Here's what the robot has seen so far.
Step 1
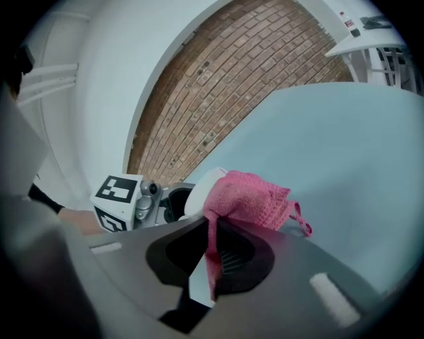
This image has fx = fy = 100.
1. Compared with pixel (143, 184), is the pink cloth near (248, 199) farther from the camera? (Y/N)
N
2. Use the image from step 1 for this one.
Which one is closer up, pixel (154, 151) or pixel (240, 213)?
That's pixel (240, 213).
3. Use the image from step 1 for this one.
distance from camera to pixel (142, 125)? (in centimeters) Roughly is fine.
74 centimetres or so.
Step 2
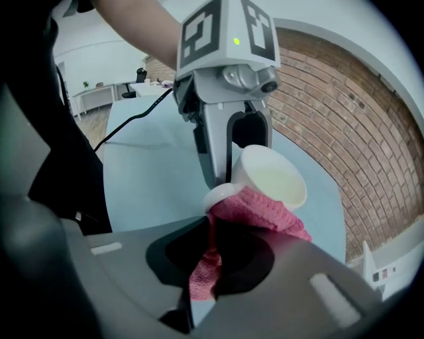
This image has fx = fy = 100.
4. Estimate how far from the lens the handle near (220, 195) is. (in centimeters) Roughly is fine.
It's 8 centimetres away.
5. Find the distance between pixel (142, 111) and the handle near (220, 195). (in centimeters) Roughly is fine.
roughly 48 centimetres
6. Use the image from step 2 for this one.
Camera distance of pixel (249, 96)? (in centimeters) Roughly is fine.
Roughly 8 centimetres.
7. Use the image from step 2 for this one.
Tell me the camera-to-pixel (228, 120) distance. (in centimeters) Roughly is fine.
Close to 8 centimetres.
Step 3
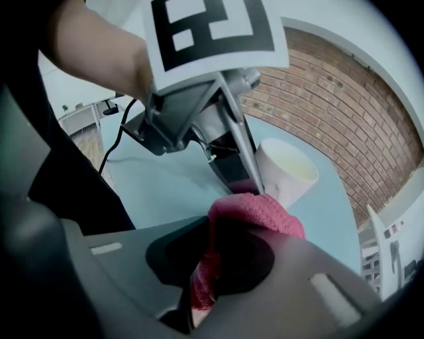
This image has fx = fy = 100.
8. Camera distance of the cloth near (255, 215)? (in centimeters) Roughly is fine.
I'd estimate 8 centimetres.
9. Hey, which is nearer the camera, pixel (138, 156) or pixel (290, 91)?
That's pixel (138, 156).
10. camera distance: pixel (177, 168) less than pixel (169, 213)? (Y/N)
N
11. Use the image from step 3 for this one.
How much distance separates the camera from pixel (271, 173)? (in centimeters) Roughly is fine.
10 centimetres or so.
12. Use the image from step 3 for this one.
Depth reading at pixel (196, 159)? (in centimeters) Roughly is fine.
Maybe 21 centimetres.
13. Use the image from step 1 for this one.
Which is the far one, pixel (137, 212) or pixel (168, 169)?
pixel (168, 169)
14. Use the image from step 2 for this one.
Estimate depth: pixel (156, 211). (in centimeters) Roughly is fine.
I'd say 12 centimetres.
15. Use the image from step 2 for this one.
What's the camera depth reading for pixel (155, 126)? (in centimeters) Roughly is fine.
Approximately 27 centimetres.
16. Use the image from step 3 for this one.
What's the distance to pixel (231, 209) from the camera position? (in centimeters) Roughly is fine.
It's about 9 centimetres away.
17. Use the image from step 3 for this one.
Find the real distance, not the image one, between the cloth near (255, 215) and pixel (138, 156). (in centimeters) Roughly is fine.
Looks like 25 centimetres.
